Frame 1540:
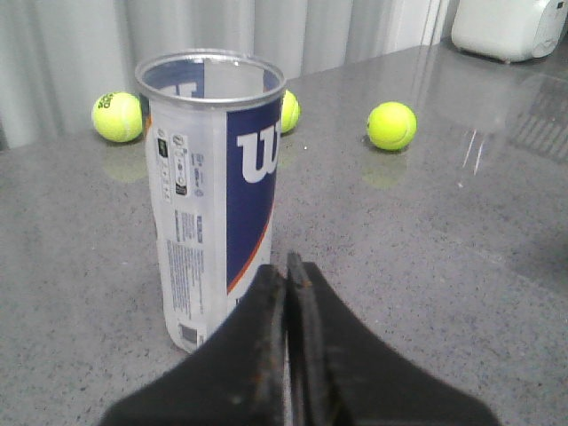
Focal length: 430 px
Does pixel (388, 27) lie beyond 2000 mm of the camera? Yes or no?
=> No.
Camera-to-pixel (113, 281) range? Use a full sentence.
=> Along the camera's viewing axis, pixel (113, 281) is 381 mm out.
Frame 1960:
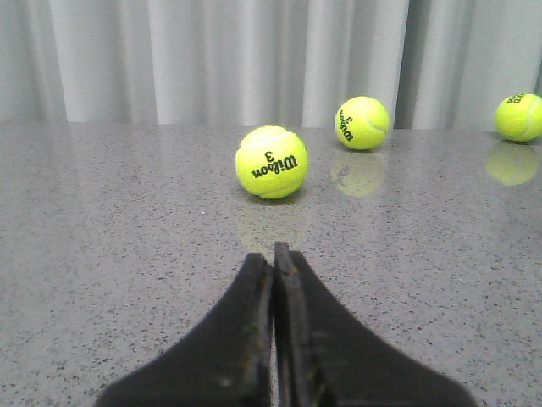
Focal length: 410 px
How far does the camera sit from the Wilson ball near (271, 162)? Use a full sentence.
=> Relative to the camera, the Wilson ball near (271, 162) sits at a depth of 371 mm.
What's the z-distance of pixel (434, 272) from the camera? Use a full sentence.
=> Along the camera's viewing axis, pixel (434, 272) is 289 mm out.
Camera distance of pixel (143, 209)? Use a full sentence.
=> The picture puts pixel (143, 209) at a depth of 383 mm.
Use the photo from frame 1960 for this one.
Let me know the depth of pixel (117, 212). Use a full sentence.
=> From the lens, pixel (117, 212) is about 377 mm away.
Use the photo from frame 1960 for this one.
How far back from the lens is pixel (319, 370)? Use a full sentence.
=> The camera is separated from pixel (319, 370) by 65 mm.
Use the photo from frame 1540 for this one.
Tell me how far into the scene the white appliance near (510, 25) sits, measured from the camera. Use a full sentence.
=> The estimated depth of the white appliance near (510, 25) from the camera is 963 mm.
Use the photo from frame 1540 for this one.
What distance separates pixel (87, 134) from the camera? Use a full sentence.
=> The estimated depth of pixel (87, 134) from the camera is 609 mm.
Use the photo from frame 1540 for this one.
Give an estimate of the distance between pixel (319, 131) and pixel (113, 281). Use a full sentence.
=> The 3D distance between pixel (319, 131) and pixel (113, 281) comes to 368 mm.
